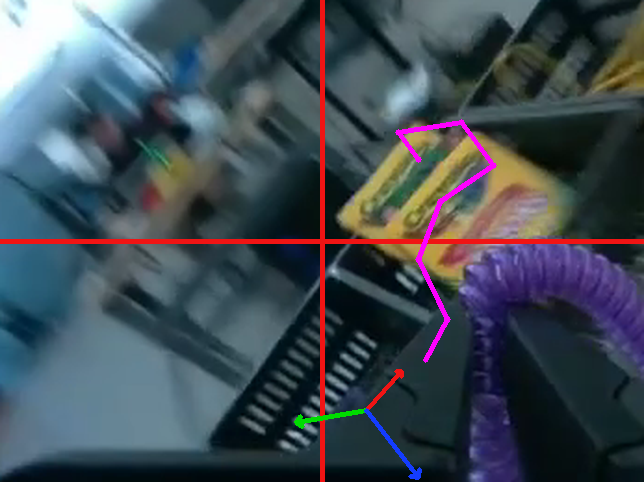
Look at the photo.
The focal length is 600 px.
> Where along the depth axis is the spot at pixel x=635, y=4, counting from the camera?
0.30 m
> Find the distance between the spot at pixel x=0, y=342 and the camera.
3.56 m
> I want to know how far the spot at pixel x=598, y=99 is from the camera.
0.24 m
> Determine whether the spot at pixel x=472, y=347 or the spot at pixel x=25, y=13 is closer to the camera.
The spot at pixel x=472, y=347
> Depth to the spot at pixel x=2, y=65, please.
3.15 m
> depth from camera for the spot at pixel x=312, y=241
2.82 m
